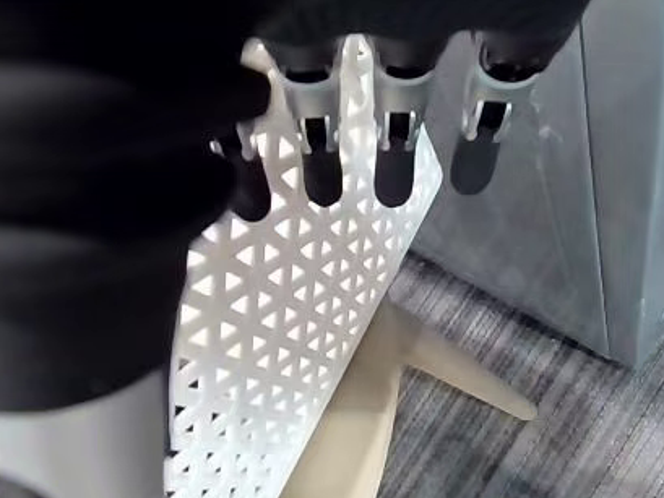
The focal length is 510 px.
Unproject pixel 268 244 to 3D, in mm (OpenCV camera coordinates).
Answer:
(-21, -1, 178)

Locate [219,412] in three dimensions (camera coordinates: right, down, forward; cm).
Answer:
(-4.1, 6.1, 18.7)

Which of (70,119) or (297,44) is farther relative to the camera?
(297,44)

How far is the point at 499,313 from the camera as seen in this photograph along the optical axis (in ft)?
1.986

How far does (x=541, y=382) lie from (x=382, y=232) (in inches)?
16.68

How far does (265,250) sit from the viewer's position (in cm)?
17.9

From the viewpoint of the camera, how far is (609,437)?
0.499 metres

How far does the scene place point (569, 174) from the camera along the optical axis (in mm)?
283

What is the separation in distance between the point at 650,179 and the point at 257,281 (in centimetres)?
19.7

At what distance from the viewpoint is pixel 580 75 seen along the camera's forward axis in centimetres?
22.1

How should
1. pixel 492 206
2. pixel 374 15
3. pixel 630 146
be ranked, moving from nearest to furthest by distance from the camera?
1. pixel 374 15
2. pixel 630 146
3. pixel 492 206

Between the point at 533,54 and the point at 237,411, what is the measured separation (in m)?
0.159

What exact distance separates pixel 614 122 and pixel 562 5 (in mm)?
180

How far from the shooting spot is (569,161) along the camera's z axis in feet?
0.899

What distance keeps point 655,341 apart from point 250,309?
0.469 metres

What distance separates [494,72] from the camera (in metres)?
0.104

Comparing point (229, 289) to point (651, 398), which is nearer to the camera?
point (229, 289)

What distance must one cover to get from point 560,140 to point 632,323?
9.13 inches

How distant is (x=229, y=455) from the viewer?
0.199 meters

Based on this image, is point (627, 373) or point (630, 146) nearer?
point (630, 146)

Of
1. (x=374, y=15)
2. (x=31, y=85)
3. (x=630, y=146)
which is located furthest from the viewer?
(x=630, y=146)

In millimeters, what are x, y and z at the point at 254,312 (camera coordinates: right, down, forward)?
(-28, 23, 185)

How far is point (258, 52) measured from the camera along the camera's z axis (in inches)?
5.89
